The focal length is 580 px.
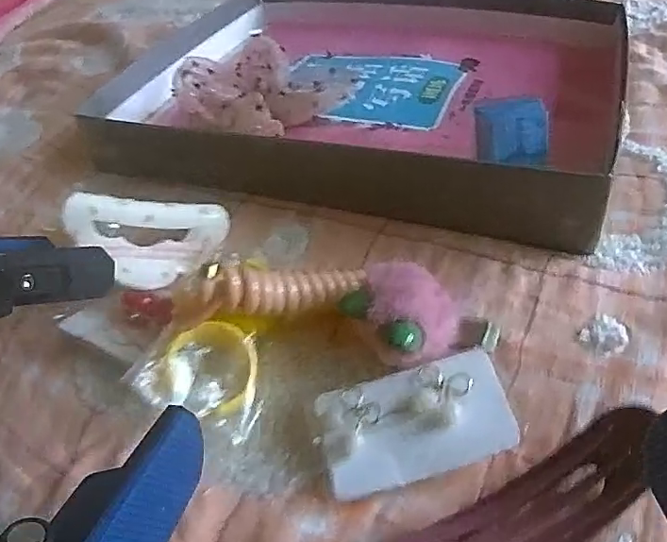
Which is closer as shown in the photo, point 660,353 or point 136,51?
point 660,353

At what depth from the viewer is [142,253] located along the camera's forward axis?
0.250 meters

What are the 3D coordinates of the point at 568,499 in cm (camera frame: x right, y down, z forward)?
(7.2, 7.3, 16.1)

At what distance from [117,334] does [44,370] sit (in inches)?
1.80

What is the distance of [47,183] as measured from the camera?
1.123ft

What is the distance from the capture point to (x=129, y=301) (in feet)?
0.795

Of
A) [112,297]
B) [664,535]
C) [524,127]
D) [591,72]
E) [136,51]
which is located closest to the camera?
[664,535]

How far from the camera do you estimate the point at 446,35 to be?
1.324 ft

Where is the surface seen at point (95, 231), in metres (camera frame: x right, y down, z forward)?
(-0.105, -0.016, 0.239)

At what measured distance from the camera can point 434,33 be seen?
406mm

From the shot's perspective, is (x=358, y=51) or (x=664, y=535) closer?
(x=664, y=535)

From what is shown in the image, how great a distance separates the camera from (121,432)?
21.6cm

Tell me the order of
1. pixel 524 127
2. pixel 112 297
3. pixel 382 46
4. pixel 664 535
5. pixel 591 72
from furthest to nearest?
pixel 382 46
pixel 591 72
pixel 112 297
pixel 524 127
pixel 664 535

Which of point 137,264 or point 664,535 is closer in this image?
point 664,535

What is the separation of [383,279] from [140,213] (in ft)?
0.370

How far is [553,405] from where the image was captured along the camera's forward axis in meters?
0.192

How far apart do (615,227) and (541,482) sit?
0.131 m

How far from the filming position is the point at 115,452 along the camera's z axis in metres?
0.211

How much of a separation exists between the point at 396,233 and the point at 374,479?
4.63 inches

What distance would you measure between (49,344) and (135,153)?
0.389ft

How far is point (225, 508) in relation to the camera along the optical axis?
0.189 meters

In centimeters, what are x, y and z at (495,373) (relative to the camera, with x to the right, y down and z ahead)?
(5.9, 3.8, 20.6)

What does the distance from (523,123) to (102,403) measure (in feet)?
0.708
